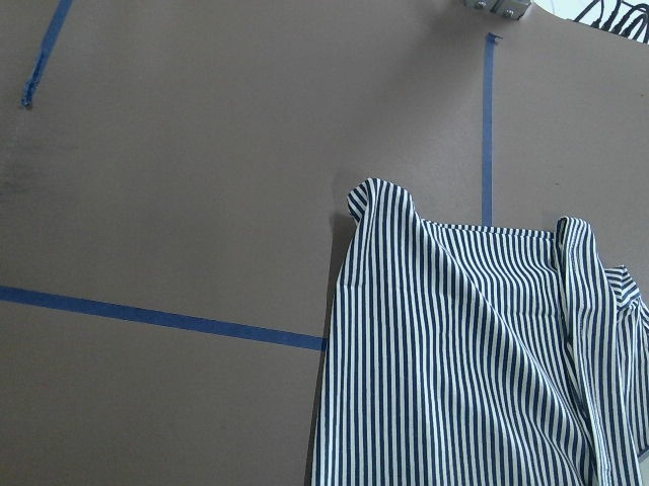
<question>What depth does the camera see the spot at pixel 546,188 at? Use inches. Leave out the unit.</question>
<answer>17.8</answer>
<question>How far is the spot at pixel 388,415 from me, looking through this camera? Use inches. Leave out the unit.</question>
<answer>13.8</answer>
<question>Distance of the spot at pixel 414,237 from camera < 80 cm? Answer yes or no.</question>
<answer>yes</answer>
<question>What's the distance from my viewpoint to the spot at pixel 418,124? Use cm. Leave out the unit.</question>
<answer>44.4</answer>
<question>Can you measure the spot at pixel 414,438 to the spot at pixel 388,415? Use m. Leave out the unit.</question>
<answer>0.025</answer>
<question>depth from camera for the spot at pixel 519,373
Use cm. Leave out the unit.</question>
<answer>37.5</answer>
